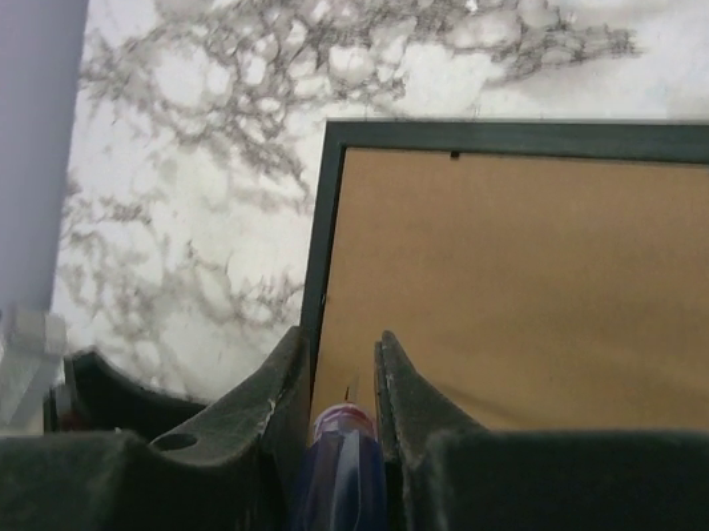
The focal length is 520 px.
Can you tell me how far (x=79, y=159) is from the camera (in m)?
0.56

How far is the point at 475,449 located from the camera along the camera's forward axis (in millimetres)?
34

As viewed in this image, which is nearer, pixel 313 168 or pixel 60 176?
pixel 313 168

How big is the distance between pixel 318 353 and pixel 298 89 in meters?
0.27

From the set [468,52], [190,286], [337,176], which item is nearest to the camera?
[468,52]

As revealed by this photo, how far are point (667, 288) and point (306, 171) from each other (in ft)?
0.73

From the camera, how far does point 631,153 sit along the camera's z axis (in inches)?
8.34

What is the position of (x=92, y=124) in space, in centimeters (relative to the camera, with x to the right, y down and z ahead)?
(-27.0, -14.5, 54.5)

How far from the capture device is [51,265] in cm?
64.0

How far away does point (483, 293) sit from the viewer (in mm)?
253

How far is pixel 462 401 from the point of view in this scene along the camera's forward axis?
0.26m

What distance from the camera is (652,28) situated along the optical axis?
8.54 inches

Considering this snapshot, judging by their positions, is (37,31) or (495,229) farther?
(37,31)

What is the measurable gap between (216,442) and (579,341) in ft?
0.63

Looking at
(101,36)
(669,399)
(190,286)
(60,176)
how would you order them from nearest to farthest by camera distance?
(669,399), (190,286), (101,36), (60,176)

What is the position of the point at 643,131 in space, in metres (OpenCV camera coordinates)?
(0.119, -0.055, 0.210)

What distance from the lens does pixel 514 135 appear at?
242 millimetres

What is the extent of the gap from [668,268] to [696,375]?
43mm

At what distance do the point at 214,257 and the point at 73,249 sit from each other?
0.25 meters

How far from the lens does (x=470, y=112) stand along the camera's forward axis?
271 mm

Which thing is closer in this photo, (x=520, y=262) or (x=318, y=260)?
(x=520, y=262)

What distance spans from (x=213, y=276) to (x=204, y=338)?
51mm

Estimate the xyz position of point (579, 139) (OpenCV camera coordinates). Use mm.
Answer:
(98, -55, 225)
